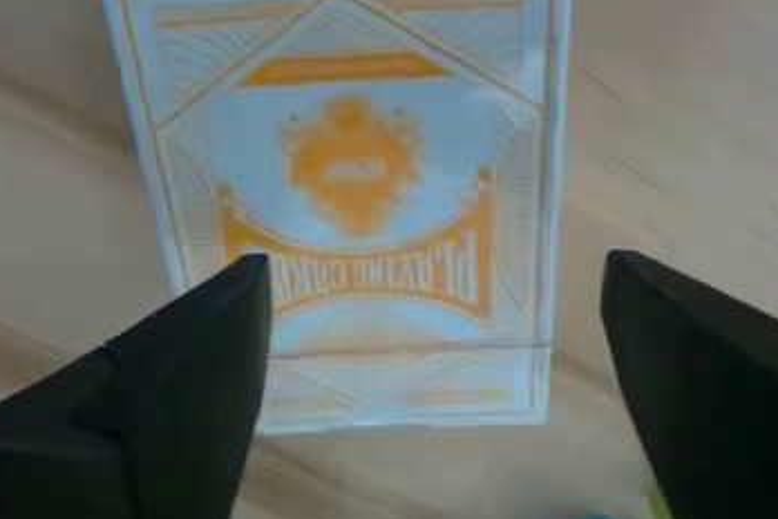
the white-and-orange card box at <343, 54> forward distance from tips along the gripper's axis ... 0.6 cm
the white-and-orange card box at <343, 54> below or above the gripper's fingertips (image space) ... above
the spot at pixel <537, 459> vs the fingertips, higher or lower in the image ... lower
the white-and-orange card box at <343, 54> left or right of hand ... left
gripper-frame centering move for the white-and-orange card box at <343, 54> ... 1.5 cm to the left, then 3.3 cm up
